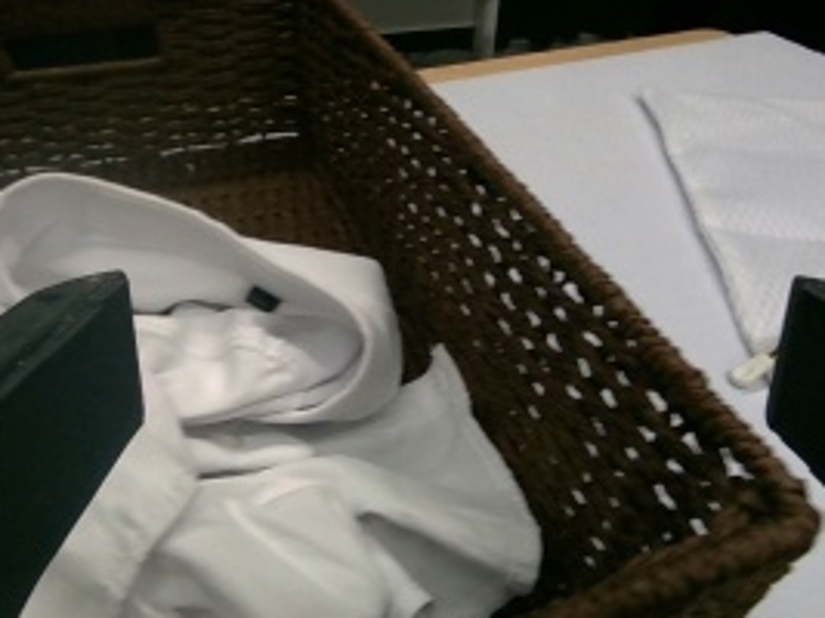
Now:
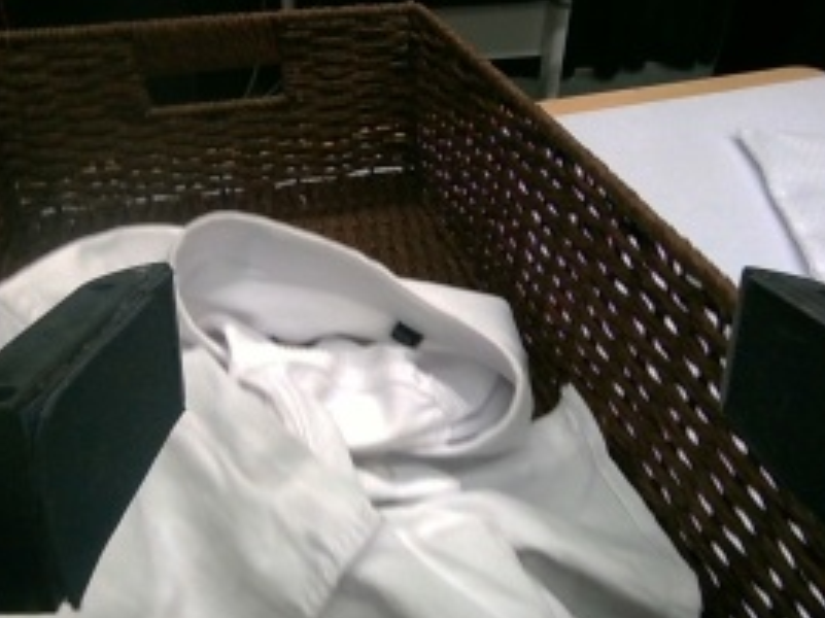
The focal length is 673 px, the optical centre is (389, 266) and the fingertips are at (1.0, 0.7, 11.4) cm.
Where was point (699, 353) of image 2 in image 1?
[537, 302]
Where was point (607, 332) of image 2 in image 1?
[467, 288]
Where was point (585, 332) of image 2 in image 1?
[449, 289]
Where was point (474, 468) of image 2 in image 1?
[335, 434]
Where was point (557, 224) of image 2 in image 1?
[420, 178]
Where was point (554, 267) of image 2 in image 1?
[420, 224]
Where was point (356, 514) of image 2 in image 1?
[170, 485]
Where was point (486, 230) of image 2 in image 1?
[367, 191]
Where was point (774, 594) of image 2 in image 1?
[605, 540]
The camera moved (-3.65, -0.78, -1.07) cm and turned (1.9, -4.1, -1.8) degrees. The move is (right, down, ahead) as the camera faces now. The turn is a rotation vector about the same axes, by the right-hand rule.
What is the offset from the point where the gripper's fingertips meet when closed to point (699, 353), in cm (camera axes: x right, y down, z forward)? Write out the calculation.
In image 1: (537, 302)
Lens distortion: small
With the camera's turn undone = (537, 302) rotated by (-1.9, 4.1, 1.8) degrees = (587, 331)
Parallax in x = 587 - 699 = -112 px
Pixels from centre = 587 - 389 = 198 px
Depth = (focal length * move right - pixels from centre * move ahead) / parallax = (673 * (-3.65) - 198 * (-1.07)) / (-112) = (-2456.45 - (-211.86)) / (-112) = -2244.59 / (-112) = 20.0 cm
Right of the camera = (x - centre x) * depth / focal length = (699 - 389) * 20.0 / 673 = 9.2 cm
Down from the camera = (y - centre y) * depth / focal length = (353 - 266) * 20.0 / 673 = 2.6 cm
From the fingertips = (right, down, depth) - fingertips = (9.2, 2.6, 20.0) - (1.0, 0.7, 11.4) = (8.2, 1.9, 8.6) cm
Would closing now pinch that exact spot? no
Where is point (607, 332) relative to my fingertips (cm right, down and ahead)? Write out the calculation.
In image 1: (467, 288)
Lens distortion: small
With the camera's turn undone = (467, 288) rotated by (-1.9, 4.1, 1.8) degrees = (515, 314)
Parallax in x = 515 - 607 = -92 px
Pixels from centre = 515 - 389 = 126 px
Depth = (focal length * move right - pixels from centre * move ahead) / parallax = (673 * (-3.65) - 126 * (-1.07)) / (-92) = (-2456.45 - (-134.82)) / (-92) = -2321.63 / (-92) = 25.2 cm
Right of the camera = (x - centre x) * depth / focal length = (607 - 389) * 25.2 / 673 = 8.2 cm
Down from the camera = (y - centre y) * depth / focal length = (332 - 266) * 25.2 / 673 = 2.5 cm
From the fingertips = (right, down, depth) - fingertips = (8.2, 2.5, 25.2) - (1.0, 0.7, 11.4) = (7.2, 1.8, 13.8) cm
Would closing now pinch that exact spot? no
